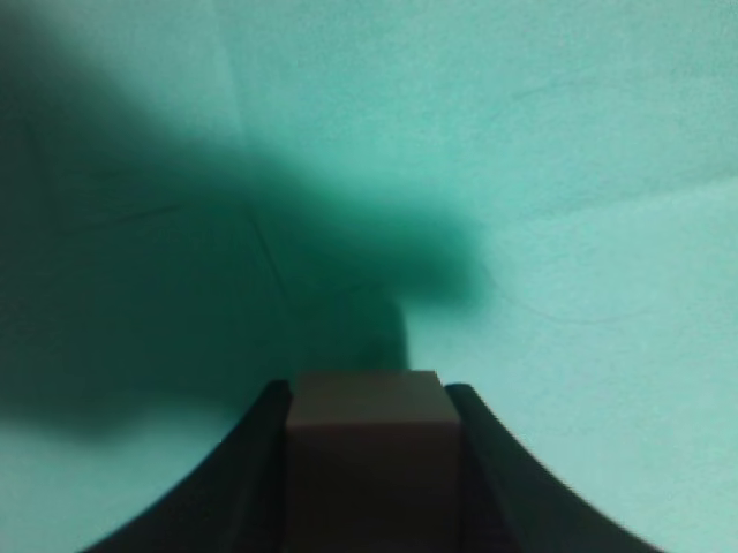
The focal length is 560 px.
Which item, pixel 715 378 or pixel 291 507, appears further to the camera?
pixel 715 378

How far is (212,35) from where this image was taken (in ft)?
0.435

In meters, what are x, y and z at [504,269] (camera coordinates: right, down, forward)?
(0.033, 0.003, 0.141)

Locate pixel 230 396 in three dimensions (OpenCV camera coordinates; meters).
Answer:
(-0.035, 0.035, 0.140)

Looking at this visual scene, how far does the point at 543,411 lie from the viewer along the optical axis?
0.474ft

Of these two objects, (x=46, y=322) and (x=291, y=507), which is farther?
(x=46, y=322)

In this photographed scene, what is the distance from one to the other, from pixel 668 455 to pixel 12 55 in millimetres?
186

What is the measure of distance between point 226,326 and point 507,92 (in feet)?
0.291

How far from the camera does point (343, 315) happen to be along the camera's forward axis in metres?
0.140

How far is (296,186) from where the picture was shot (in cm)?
13.7

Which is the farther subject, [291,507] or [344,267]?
[344,267]

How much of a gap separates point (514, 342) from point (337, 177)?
61 mm

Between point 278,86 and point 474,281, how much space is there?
6.7 centimetres

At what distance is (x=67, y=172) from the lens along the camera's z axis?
5.25 inches

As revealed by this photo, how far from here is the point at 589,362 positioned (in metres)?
0.144

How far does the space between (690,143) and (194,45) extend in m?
0.121

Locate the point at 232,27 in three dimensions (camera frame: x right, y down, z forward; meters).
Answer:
(-0.032, -0.053, 0.133)

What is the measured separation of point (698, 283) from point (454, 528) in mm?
90

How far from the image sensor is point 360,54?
0.441 ft

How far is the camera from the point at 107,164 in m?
0.134

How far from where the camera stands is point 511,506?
76mm
